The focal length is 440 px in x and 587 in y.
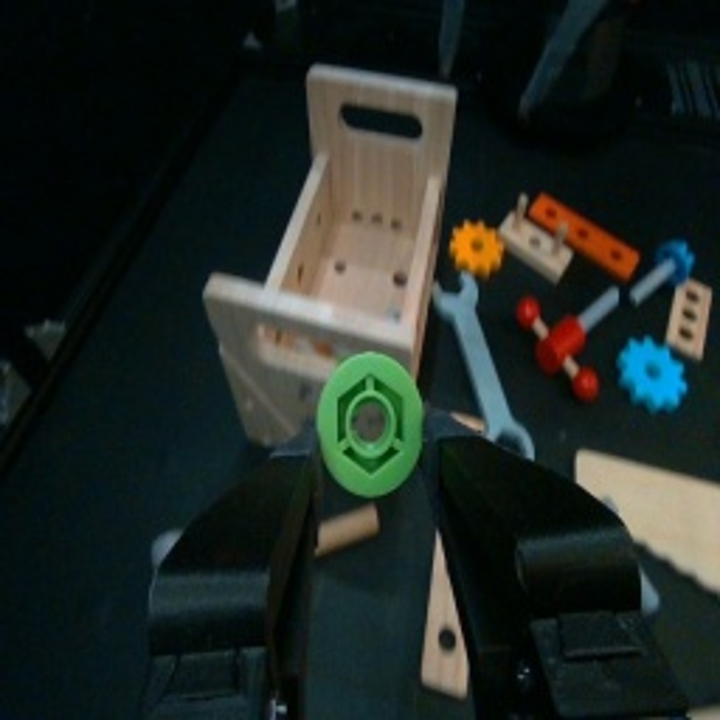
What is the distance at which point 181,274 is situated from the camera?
446mm

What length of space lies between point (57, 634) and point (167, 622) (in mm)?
323

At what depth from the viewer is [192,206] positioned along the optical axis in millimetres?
486

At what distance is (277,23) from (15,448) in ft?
1.733

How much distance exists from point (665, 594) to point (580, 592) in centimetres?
31.6

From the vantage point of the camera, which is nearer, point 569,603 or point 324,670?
point 569,603

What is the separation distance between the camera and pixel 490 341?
408mm

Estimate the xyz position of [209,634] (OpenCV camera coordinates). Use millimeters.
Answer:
(-24, 32, 69)

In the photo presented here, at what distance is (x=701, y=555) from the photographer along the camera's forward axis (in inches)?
12.64

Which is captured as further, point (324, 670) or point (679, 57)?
point (679, 57)

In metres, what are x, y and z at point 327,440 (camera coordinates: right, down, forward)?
(-0.010, 0.017, 0.132)

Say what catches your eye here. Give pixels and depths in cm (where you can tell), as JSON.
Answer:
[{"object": "green nut", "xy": [364, 417]}, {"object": "toolbox", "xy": [352, 240], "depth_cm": 45.4}]

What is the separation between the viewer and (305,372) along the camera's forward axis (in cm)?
29.3

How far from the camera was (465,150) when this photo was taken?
0.522 metres

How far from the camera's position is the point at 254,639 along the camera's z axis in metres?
0.069

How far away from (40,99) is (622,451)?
52.8 centimetres

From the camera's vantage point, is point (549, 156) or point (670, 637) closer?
point (670, 637)

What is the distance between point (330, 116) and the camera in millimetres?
401
